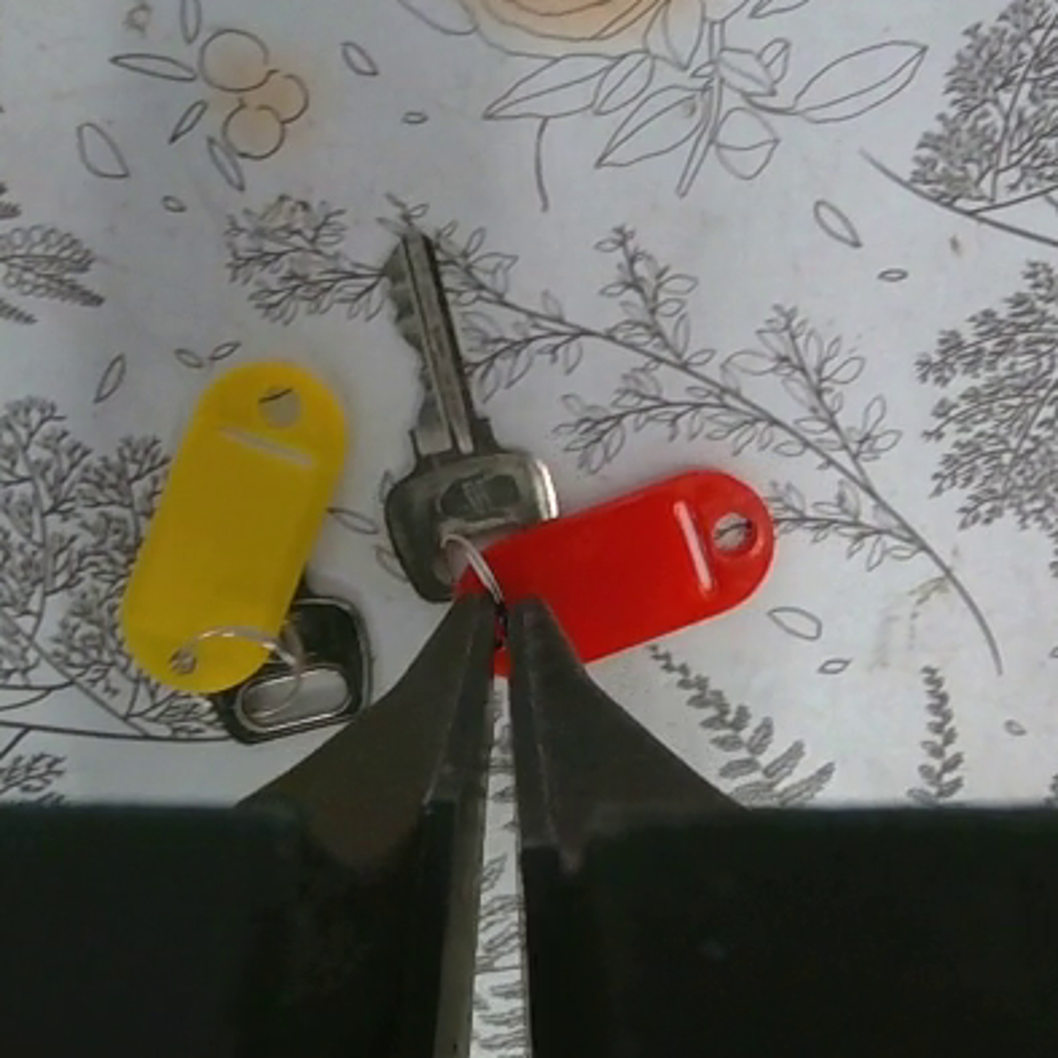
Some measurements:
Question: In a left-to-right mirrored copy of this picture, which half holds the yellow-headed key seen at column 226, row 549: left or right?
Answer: Right.

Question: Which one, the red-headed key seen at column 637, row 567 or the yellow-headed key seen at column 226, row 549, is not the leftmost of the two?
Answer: The red-headed key.

